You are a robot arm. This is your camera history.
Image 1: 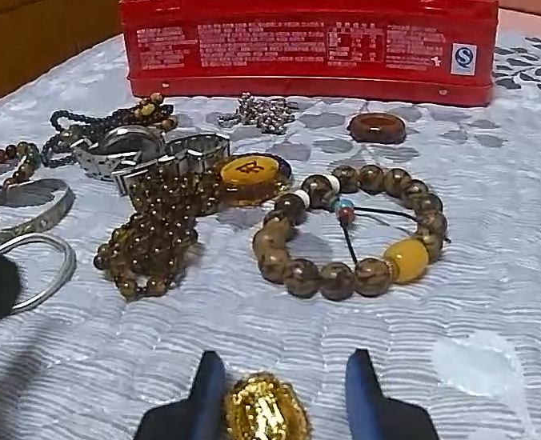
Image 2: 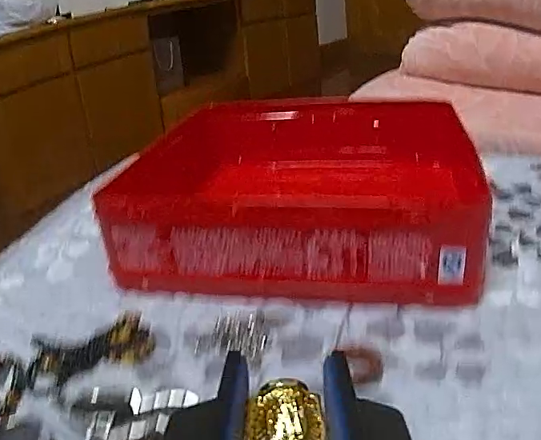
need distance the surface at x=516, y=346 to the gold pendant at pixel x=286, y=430 Approx. 18.1 cm.
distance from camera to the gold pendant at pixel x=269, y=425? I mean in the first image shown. Approx. 10.6 cm.
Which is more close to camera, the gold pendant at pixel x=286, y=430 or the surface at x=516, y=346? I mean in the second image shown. The gold pendant at pixel x=286, y=430.
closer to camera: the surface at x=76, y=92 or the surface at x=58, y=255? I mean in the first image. The surface at x=58, y=255.
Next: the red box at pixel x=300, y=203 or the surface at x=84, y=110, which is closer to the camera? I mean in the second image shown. The red box at pixel x=300, y=203.
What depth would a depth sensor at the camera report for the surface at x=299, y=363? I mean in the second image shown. Approx. 24.8 cm.
